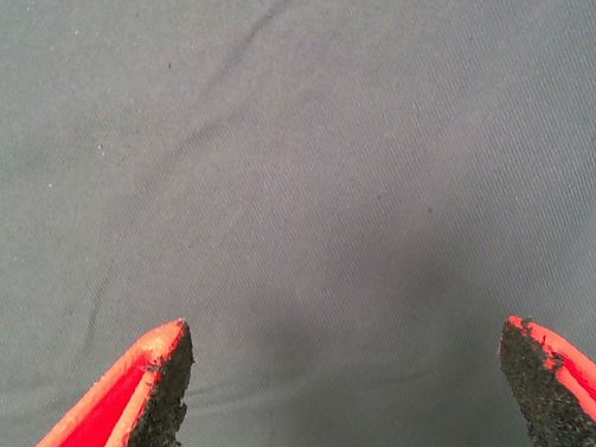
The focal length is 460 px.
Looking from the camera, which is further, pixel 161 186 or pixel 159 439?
pixel 161 186

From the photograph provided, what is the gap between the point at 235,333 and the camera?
0.546 feet

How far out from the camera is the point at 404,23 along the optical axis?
14.8cm

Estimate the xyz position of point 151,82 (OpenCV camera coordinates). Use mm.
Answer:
(-50, -48, 155)

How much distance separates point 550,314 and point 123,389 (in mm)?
145

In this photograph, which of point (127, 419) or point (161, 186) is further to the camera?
point (161, 186)

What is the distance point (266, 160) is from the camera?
0.515 feet

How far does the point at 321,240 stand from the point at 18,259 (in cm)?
11.1

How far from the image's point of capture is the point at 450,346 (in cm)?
16.2

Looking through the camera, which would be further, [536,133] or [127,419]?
[536,133]

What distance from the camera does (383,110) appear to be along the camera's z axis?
0.500 ft

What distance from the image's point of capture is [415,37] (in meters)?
0.15

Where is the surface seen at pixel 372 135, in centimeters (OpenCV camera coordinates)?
(2.5, -2.9, 15.4)

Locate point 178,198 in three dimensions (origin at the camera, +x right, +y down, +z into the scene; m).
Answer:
(-0.042, -0.009, 0.160)

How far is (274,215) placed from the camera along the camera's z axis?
15.9 cm

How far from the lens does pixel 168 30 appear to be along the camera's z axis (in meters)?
0.15

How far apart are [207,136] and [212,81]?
0.02m

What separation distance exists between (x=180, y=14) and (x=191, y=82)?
0.02m

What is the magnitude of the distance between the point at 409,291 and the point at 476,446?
65 millimetres

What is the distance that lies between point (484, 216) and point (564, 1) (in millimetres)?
73

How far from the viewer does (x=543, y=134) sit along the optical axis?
0.494 ft
